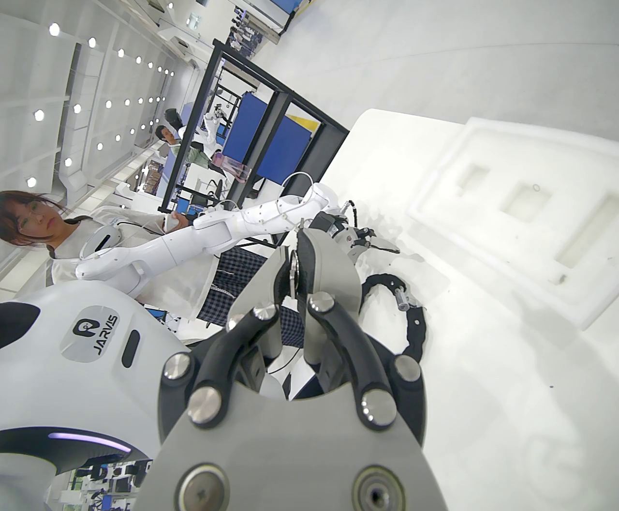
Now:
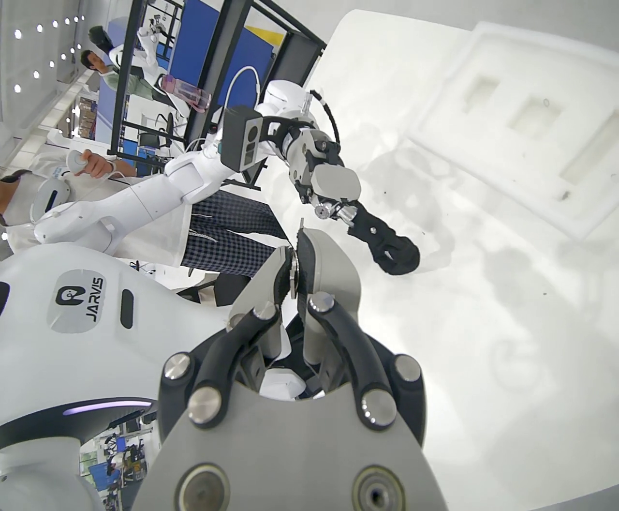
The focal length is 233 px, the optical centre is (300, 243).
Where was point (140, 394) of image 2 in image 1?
[121, 437]
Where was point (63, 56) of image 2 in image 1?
[142, 126]
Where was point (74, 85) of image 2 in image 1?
[147, 150]
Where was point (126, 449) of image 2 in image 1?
[111, 510]
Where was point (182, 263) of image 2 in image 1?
[198, 315]
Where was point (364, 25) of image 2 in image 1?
[378, 121]
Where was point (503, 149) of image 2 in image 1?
[496, 230]
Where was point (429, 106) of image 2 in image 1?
[428, 189]
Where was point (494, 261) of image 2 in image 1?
[497, 344]
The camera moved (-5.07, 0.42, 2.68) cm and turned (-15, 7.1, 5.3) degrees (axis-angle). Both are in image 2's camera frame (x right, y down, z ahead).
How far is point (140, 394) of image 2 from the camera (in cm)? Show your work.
Match in image 1: (121, 437)
Lens distortion: too large to triangulate
Depth ≈ 32.1 cm
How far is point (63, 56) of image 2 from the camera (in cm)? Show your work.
Match in image 1: (142, 126)
Lens distortion: too large to triangulate
Depth ≈ 415.1 cm
